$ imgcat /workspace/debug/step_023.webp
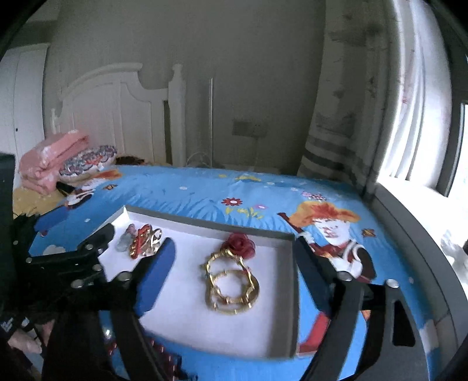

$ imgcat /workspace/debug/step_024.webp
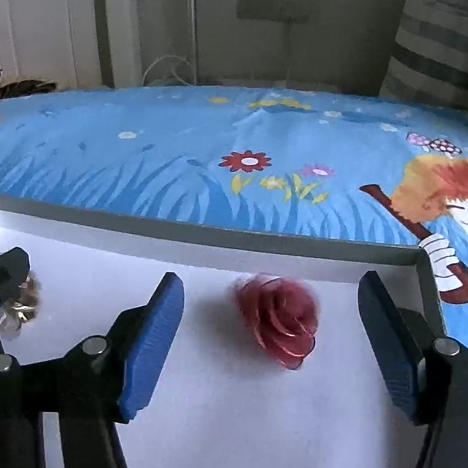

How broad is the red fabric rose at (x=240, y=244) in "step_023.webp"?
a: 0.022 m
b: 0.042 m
b
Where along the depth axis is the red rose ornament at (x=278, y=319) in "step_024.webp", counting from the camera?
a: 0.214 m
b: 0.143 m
b
